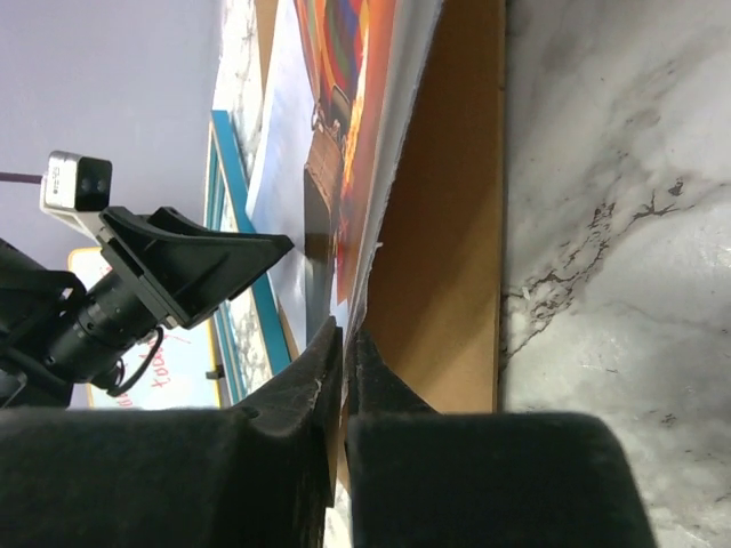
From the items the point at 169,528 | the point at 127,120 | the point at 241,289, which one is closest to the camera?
the point at 169,528

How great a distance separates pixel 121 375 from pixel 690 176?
1.442 feet

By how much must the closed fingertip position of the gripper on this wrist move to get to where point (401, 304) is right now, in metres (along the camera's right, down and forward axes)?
(0.022, -0.006, 0.081)

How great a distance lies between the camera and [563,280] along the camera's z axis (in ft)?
0.473

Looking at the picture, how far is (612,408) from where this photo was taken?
0.133 metres

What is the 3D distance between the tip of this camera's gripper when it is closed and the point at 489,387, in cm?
6.5

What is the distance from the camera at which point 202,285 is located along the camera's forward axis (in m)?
0.331

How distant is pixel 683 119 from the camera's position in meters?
0.107

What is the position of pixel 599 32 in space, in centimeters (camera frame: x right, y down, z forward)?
(6.4, -6.8, 12.3)

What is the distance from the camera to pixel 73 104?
61.4 centimetres

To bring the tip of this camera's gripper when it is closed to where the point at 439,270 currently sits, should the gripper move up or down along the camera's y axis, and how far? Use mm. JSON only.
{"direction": "up", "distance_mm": 23}

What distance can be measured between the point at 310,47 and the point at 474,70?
0.171m

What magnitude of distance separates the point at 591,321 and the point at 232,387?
66.9 cm

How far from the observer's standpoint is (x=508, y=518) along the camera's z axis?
0.029m

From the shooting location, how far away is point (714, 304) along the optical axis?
10.6cm

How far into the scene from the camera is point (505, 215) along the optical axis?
0.163m

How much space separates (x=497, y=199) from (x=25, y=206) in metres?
0.860

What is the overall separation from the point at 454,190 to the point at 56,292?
1.067 ft

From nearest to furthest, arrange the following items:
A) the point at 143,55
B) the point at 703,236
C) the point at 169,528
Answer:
the point at 169,528, the point at 703,236, the point at 143,55

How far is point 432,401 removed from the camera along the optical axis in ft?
0.702

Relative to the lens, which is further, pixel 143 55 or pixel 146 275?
pixel 143 55

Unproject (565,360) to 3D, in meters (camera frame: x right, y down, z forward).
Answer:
(0.065, 0.027, 0.147)

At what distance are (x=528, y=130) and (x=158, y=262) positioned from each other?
27.1 cm

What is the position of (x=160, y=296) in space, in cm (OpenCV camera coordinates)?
(-14.8, 1.3, 31.7)

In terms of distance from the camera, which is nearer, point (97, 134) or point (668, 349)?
point (668, 349)

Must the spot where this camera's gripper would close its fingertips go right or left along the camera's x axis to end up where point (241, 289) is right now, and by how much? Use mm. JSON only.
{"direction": "left", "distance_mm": 94}

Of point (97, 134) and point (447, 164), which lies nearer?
point (447, 164)
